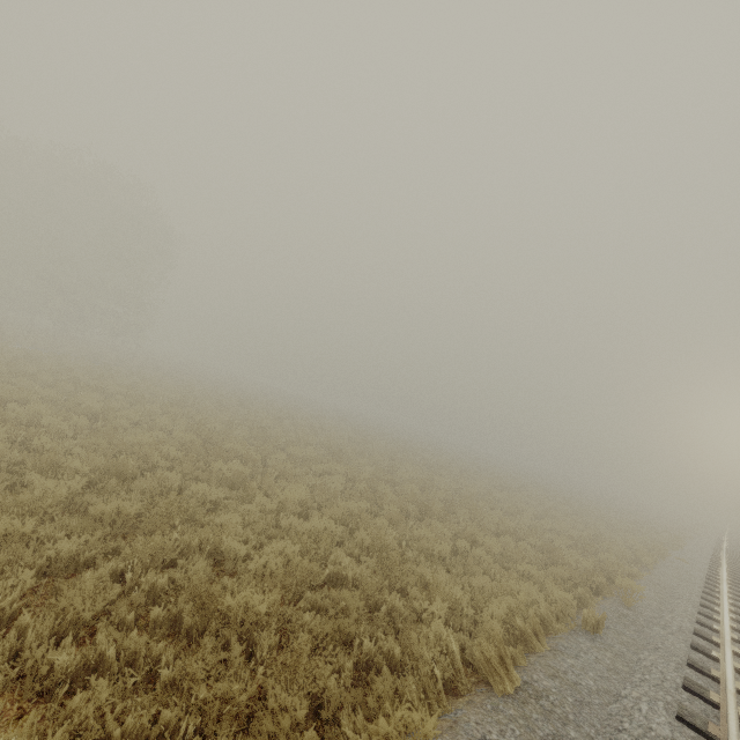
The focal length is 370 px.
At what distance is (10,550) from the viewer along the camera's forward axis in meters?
4.24

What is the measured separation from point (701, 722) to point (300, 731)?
486 centimetres

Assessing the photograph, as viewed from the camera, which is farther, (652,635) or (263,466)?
(263,466)

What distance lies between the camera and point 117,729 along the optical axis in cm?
289

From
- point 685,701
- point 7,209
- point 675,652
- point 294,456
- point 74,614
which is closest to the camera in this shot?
point 74,614

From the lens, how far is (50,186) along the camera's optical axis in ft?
107

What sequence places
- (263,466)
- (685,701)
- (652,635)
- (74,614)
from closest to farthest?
(74,614)
(685,701)
(652,635)
(263,466)

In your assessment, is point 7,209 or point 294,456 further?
point 7,209

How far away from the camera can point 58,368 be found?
658 inches

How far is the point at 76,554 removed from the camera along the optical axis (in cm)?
477

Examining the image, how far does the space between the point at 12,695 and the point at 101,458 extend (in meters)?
4.81

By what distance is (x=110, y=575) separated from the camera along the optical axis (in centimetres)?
471

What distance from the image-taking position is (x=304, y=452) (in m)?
15.0

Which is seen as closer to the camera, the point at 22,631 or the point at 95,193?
the point at 22,631

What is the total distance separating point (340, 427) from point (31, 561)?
87.9ft

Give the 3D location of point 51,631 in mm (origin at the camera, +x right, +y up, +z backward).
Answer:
(-3052, -2509, -3545)

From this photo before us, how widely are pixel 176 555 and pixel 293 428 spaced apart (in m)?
16.2

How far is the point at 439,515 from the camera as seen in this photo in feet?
38.7

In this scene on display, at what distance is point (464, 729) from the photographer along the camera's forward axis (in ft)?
11.8

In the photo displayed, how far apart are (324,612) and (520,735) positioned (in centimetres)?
276
